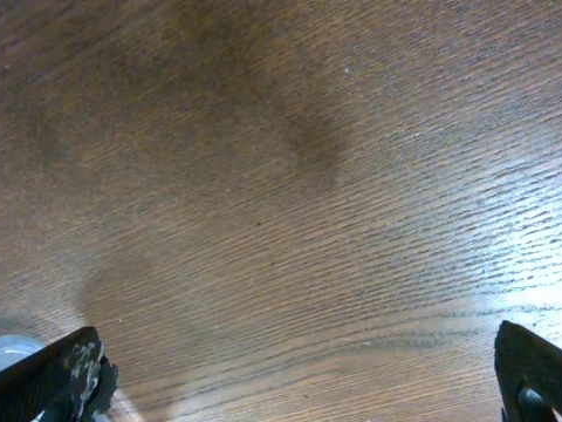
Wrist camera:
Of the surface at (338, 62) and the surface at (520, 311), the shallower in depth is the surface at (338, 62).
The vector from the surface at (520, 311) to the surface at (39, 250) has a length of 0.210 m.
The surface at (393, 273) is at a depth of 0.156 m.
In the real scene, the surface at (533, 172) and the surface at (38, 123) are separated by 0.185 m, point to point.
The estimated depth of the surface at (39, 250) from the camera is 0.169 m.
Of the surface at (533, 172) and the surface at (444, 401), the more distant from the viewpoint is the surface at (444, 401).
